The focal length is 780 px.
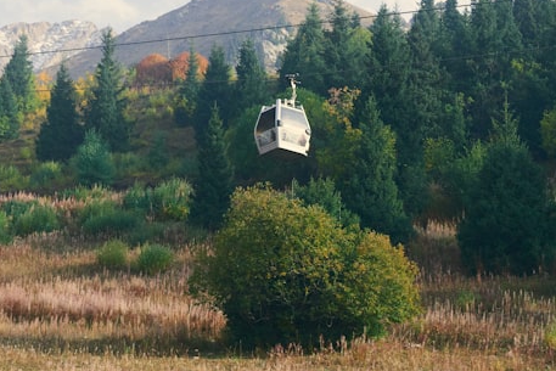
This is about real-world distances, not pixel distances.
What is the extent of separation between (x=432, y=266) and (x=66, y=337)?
1729cm

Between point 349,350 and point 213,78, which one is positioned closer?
point 349,350

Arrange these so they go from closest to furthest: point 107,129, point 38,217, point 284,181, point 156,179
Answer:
point 38,217
point 284,181
point 156,179
point 107,129

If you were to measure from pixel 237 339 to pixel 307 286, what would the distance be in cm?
191

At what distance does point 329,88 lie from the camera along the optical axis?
6454 cm

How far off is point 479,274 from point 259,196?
45.0ft

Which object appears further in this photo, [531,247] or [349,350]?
[531,247]

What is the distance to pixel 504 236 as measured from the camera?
94.7 feet

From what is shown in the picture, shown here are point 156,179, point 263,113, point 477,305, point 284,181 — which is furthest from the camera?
point 156,179

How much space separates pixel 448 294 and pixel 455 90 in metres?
38.8

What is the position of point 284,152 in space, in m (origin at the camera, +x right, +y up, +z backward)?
(0.26, 1.37, -32.13)

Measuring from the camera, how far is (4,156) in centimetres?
7479

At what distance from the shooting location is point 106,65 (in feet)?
247

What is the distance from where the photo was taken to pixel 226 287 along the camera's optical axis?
53.6 ft

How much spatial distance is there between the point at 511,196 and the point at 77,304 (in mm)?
16054

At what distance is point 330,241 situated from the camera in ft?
53.6

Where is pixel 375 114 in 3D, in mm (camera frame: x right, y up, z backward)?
(4631, 3371, -37057)

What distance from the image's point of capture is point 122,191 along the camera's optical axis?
55.5 m

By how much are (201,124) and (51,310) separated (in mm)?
48874

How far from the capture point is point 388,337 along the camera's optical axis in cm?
1702

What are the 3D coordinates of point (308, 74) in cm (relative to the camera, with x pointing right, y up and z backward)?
(263, 957, -6701)

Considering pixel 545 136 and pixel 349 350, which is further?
pixel 545 136

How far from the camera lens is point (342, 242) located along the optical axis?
16.6m
